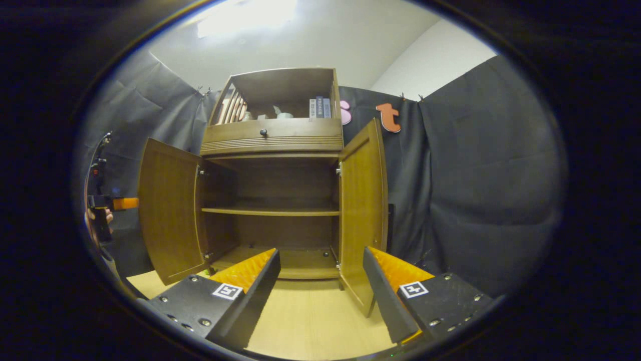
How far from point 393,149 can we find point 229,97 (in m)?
1.076

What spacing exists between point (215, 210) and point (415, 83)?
1.851 m

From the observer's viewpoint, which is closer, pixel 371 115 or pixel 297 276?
pixel 297 276

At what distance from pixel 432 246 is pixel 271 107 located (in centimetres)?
150.7

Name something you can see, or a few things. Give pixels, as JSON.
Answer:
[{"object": "shoe cabinet", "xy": [273, 165]}]

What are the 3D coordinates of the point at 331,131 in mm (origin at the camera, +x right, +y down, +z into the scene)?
(37, -219, 550)

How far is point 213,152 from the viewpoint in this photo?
47.9 centimetres

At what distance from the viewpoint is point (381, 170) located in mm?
254

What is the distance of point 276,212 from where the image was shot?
19.91 inches

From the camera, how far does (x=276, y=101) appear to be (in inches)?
34.08

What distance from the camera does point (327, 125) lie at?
55.2cm

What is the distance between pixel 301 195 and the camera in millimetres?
843

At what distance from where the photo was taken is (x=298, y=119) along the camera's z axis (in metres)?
0.540

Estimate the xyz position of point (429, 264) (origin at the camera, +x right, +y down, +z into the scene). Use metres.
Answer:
(0.762, 0.644, 0.800)

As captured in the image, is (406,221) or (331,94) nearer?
(331,94)

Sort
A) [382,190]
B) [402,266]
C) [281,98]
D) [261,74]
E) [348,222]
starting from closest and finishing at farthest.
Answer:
[402,266] < [382,190] < [348,222] < [261,74] < [281,98]

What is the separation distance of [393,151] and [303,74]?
0.767m

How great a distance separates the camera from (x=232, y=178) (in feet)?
2.454
